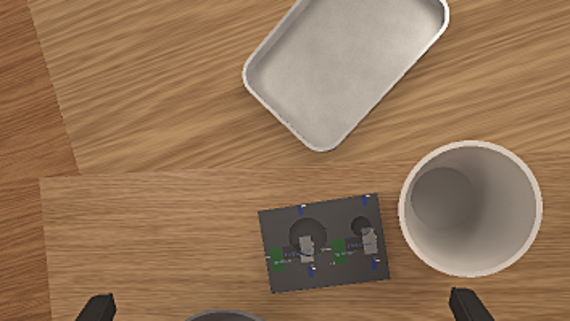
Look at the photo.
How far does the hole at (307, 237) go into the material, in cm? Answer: 0.7
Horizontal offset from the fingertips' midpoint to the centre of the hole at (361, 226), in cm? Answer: 1.8
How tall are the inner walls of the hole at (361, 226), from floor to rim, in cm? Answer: 0.6
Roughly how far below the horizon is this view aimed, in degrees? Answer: 79
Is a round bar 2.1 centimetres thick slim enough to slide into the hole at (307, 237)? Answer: Yep
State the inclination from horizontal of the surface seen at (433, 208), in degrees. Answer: 0
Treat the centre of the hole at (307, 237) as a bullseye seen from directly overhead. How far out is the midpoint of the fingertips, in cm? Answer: 3.3
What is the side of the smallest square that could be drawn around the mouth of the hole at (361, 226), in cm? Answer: 1.6
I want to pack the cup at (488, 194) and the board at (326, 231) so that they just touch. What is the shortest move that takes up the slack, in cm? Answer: 2.0
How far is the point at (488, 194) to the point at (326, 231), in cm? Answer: 12.2
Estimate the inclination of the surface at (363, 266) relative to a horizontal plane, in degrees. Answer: 0
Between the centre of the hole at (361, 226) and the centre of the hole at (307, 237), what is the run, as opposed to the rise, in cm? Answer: 4.3
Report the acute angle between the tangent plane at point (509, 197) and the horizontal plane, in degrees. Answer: 83
